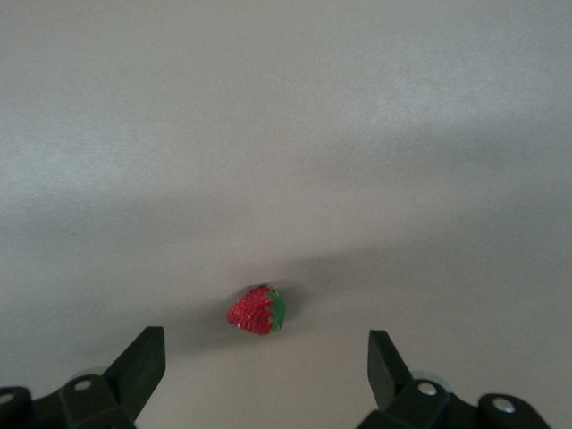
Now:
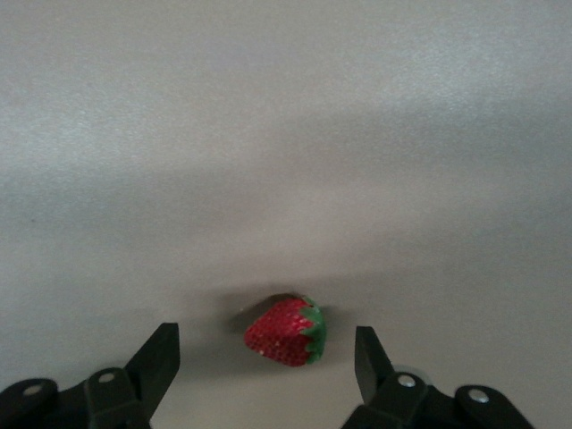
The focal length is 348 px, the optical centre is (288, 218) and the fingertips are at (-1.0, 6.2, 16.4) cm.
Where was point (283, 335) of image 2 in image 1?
[253, 312]
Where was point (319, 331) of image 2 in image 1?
[278, 307]
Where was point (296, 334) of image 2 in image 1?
[262, 311]
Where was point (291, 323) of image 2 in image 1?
[259, 303]
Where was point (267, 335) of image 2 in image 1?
[242, 313]
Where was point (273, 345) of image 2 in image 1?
[246, 319]
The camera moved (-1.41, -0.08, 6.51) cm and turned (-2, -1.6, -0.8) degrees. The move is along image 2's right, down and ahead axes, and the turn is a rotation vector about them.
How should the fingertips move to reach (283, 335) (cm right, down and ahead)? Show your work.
Match in image 1: (253, 312)
Lens distortion: small
Corrected for the turn = (253, 312) rotated by (2, 1.6, 0.8) degrees = (262, 298)
Disparity in y = 298 - 335 = -37 px
Pixels from centre = 298 - 218 = 80 px
Depth = (focal length × move down - pixels from centre × move ahead) / disparity = (348 × (-0.08) - 80 × 6.51) / (-37) = (-27.84 - 520.8) / (-37) = -548.64 / (-37) = 14.8 cm
Right of the camera = (x - centre x) × depth / focal length = (283 - 288) × 14.8 / 348 = -0.2 cm
Down from the camera = (y - centre y) × depth / focal length = (335 - 218) × 14.8 / 348 = 5.0 cm
Offset = (right, down, depth) - fingertips = (-0.2, 5.0, 14.8) - (-1.0, 6.2, 16.4) = (0.8, -1.2, -1.6) cm
Between the fingers? maybe
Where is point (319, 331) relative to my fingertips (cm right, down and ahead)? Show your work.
Match in image 1: (278, 307)
Lens distortion: small
Corrected for the turn = (278, 307) rotated by (2, 1.6, 0.8) degrees = (287, 294)
Disparity in y = 294 - 331 = -37 px
Pixels from centre = 294 - 218 = 76 px
Depth = (focal length × move down - pixels from centre × move ahead) / disparity = (348 × (-0.08) - 76 × 6.51) / (-37) = (-27.84 - 494.76) / (-37) = -522.6 / (-37) = 14.1 cm
Right of the camera = (x - centre x) × depth / focal length = (319 - 288) × 14.1 / 348 = 1.3 cm
Down from the camera = (y - centre y) × depth / focal length = (331 - 218) × 14.1 / 348 = 4.6 cm
Offset = (right, down, depth) - fingertips = (1.3, 4.6, 14.1) - (-1.0, 6.2, 16.4) = (2.3, -1.6, -2.3) cm
Between the fingers? maybe
